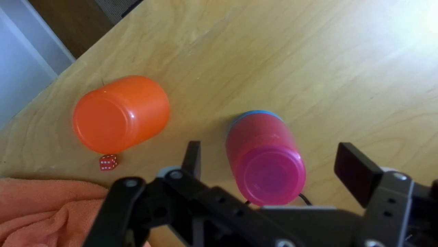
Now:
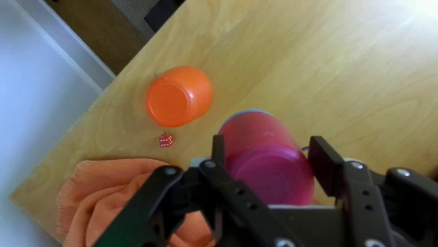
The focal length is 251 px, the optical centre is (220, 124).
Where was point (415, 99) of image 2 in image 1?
[397, 141]
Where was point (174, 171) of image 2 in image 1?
on the gripper
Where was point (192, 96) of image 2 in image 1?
[134, 116]
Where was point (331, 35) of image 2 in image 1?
[311, 59]
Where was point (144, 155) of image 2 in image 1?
[82, 177]
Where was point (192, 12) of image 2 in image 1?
[152, 13]
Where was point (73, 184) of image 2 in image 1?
out of view
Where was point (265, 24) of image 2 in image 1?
[237, 38]
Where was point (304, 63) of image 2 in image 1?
[279, 88]
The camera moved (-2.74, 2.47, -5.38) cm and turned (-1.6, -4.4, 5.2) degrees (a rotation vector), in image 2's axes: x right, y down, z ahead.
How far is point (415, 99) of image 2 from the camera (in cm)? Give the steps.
Match in image 1: (397, 141)
Lens distortion: small
With the camera's turn undone = (397, 141) rotated by (1.6, 4.4, -5.2) degrees = (428, 117)
Disparity in y = 117 - 99 = 18 px
Pixels from centre = 117 - 124 = -7 px
Depth = (focal length * move down - pixels from centre * move ahead) / disparity = (251 * 2.47 - (-7) * (-5.38)) / 18 = (619.97 - 37.66) / 18 = 582.31 / 18 = 32.4 cm
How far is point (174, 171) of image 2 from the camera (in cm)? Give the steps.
Match in image 1: it moves with the camera, so can't triangulate
Estimated depth ~ 11.5 cm
